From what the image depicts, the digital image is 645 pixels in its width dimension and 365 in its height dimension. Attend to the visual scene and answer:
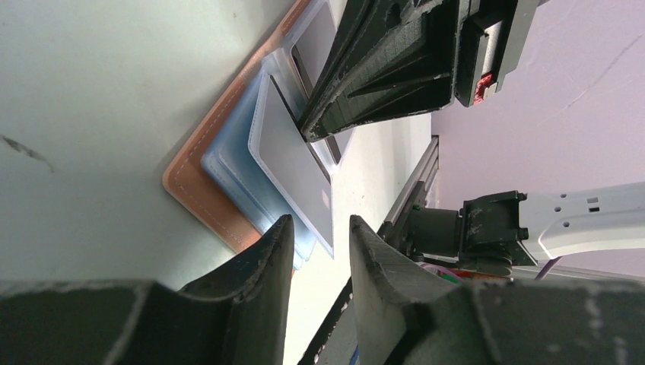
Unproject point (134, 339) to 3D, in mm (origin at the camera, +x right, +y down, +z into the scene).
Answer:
(-18, 15, 31)

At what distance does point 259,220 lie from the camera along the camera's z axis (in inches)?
5.94

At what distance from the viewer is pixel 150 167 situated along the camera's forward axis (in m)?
0.110

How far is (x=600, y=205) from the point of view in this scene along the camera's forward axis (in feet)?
1.028

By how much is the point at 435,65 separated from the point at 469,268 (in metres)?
0.308

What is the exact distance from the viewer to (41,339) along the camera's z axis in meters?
0.030

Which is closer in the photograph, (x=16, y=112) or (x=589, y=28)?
(x=16, y=112)

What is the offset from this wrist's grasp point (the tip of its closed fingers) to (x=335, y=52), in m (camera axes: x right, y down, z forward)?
(0.007, -0.080, 0.006)

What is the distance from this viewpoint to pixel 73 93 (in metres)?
0.088

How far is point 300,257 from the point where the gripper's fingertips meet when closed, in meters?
0.048

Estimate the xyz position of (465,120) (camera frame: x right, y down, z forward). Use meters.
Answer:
(0.288, -0.129, 0.665)

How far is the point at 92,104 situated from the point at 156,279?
60 millimetres

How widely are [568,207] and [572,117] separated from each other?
13.80 inches

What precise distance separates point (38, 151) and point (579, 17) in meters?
0.710

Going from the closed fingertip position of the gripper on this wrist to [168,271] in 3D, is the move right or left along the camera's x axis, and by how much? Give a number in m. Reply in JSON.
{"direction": "left", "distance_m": 0.055}

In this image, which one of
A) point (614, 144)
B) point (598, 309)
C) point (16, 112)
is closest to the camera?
point (598, 309)

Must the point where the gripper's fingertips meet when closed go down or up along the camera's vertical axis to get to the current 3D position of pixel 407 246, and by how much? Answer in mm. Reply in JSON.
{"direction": "down", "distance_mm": 62}

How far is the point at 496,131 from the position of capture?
2.126 feet

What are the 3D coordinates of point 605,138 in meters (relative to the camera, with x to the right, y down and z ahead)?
(0.499, -0.081, 0.574)

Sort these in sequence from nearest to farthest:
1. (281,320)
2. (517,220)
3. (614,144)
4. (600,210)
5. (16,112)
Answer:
(16,112) → (281,320) → (600,210) → (517,220) → (614,144)

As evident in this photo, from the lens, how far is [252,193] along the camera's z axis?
141mm

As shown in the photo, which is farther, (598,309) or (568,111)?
(568,111)

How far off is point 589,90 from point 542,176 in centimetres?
17.0

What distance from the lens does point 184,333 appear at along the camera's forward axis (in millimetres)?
41

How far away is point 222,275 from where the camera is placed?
0.264 feet

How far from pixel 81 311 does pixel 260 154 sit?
98mm
